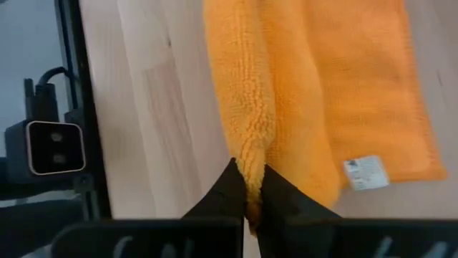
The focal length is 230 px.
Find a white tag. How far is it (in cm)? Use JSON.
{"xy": [365, 172], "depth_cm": 15.7}
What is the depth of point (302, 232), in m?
0.051
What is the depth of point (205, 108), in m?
0.200
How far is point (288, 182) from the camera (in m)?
0.079
